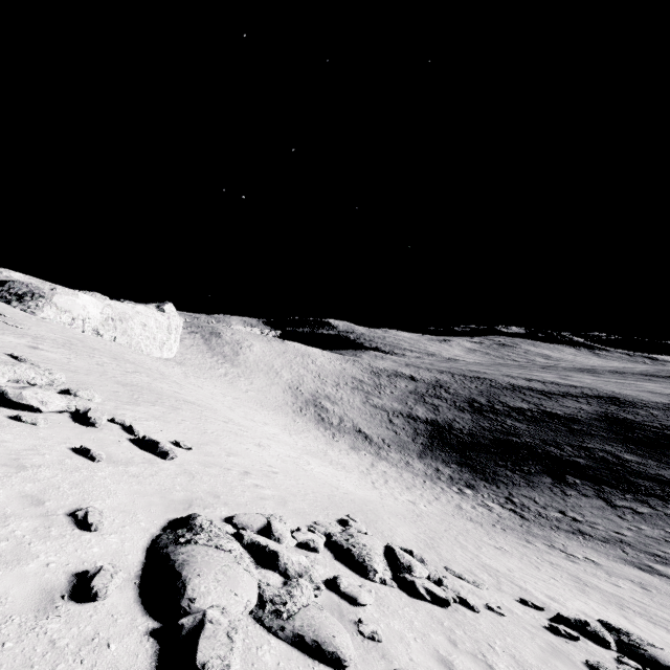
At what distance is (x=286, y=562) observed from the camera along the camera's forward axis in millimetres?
6309

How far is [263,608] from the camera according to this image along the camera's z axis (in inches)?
206

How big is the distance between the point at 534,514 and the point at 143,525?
34296 millimetres

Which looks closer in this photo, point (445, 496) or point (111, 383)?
point (111, 383)

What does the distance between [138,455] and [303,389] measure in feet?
168

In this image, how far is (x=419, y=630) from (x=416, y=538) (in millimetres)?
9040

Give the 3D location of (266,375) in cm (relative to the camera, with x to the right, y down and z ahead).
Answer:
(-1239, 728, 6053)

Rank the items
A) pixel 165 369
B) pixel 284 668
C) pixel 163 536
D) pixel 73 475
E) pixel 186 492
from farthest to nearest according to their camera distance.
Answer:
pixel 165 369
pixel 186 492
pixel 73 475
pixel 163 536
pixel 284 668

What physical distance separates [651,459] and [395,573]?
50.7m

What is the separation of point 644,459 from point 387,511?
4283cm

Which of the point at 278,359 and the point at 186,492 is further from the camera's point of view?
the point at 278,359

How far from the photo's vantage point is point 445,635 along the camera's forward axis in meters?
6.84

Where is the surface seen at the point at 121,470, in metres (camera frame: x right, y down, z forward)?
(-5.24, 3.33, 8.23)

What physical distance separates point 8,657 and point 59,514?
2.82m

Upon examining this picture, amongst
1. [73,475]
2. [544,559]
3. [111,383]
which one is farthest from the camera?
[544,559]

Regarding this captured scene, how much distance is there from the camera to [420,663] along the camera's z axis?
5590 millimetres

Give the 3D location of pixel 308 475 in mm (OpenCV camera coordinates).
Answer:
(-1432, 7552, 17969)

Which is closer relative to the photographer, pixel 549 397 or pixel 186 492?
pixel 186 492

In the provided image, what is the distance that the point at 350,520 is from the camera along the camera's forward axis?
1212 centimetres

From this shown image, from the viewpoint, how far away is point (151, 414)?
14.4 meters

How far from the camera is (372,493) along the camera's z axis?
23.0 metres

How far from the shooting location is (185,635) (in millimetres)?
4043

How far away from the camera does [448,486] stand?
36.7 meters
